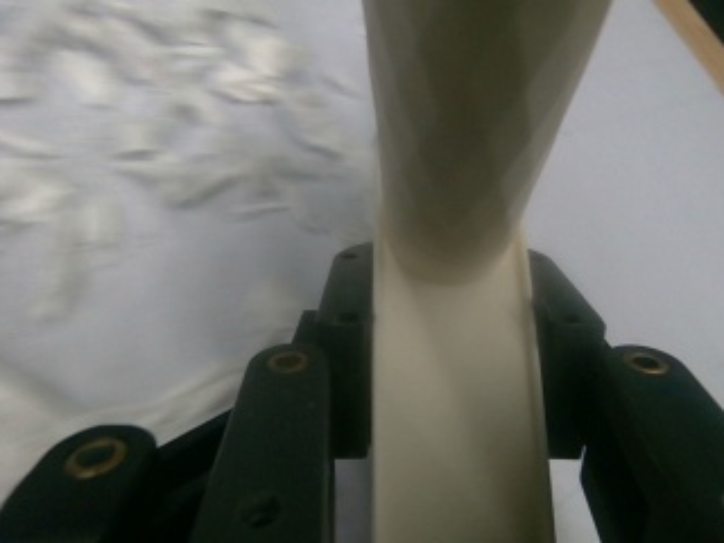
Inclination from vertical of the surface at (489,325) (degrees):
65
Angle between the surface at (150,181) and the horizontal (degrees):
0
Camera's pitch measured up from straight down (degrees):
30
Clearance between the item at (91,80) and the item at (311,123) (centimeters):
5.2
